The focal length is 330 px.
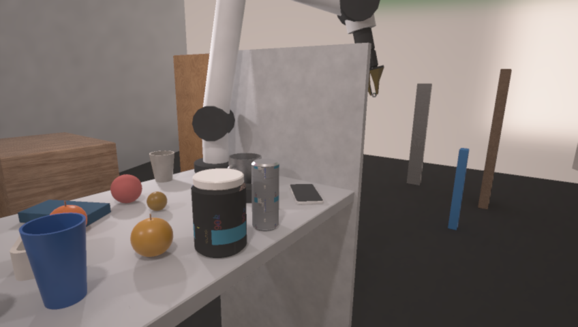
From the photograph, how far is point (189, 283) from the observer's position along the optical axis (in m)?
0.462

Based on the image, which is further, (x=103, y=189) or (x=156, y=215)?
(x=103, y=189)

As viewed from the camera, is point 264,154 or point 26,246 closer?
point 26,246

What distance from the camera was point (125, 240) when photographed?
1.921 ft

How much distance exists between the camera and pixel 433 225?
252.1 centimetres

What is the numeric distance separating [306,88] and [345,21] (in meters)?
0.233

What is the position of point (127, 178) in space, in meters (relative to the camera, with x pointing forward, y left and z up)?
(0.741, 0.369, -0.035)

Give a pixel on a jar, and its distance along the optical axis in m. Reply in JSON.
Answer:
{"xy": [219, 212], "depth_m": 0.506}

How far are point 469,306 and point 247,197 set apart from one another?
1421mm

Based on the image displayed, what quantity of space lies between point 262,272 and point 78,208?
2.239 ft

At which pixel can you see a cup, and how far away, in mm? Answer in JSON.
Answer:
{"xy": [58, 257], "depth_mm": 387}

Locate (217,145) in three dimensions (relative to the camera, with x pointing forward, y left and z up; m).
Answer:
(0.994, 0.220, 0.055)

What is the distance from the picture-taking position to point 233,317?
127.5cm

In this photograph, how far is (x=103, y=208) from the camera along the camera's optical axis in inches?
26.92

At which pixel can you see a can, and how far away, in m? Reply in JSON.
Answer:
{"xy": [265, 194], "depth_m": 0.608}

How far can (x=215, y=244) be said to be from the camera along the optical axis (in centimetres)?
51.7

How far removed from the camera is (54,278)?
15.43 inches

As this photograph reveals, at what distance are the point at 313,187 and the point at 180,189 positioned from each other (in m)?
0.354

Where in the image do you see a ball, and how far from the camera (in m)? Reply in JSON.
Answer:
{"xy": [157, 201], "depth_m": 0.699}

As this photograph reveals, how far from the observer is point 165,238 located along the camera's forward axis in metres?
0.519

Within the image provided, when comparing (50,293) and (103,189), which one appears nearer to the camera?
(50,293)
